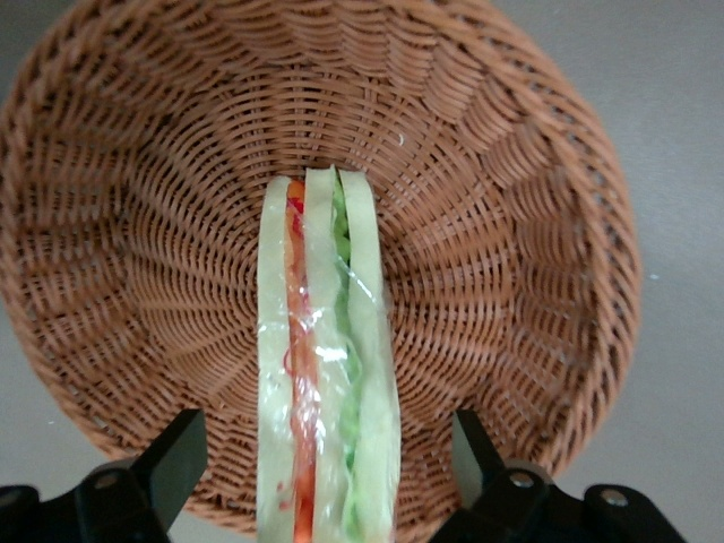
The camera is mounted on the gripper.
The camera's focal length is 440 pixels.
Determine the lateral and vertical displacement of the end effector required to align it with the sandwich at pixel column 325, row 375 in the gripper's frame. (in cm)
left: 0.2, then up: 1.7
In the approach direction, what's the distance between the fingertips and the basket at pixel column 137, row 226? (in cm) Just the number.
8.5
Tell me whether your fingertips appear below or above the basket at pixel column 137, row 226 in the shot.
below
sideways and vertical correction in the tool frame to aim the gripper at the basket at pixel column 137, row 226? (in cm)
left: 11.0, then up: 6.7
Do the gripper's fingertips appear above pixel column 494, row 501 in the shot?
yes
